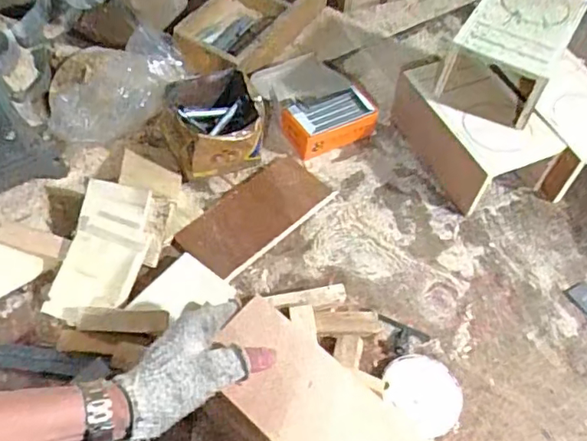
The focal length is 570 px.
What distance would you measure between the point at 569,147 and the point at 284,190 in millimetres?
354

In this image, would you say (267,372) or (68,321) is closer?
(267,372)

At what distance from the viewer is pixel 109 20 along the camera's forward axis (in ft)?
2.62

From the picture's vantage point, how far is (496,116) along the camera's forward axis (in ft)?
2.38

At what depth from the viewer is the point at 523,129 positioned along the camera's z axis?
2.328 feet

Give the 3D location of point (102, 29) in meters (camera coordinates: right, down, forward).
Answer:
(-0.290, -0.289, 0.828)

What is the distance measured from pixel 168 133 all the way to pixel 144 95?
0.211ft

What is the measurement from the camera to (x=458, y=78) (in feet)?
2.42

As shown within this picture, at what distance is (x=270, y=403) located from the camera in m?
0.50

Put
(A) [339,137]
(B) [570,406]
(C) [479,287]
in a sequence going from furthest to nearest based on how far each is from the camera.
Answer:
(A) [339,137] > (C) [479,287] > (B) [570,406]

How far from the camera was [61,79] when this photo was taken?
0.86 m

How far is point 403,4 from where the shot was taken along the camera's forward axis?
37.32 inches

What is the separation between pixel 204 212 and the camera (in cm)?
72.6

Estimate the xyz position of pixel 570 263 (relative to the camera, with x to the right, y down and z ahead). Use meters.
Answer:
(0.337, 0.051, 0.713)

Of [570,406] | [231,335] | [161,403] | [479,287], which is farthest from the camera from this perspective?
[479,287]

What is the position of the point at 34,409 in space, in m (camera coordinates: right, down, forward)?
(-0.194, 0.142, 0.428)

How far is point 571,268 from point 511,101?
0.22 meters

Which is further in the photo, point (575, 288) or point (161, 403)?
point (575, 288)

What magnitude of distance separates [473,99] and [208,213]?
14.60 inches

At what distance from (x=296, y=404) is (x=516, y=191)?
0.44 meters

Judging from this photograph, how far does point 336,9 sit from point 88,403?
72.3 cm

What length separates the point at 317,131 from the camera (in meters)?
0.76
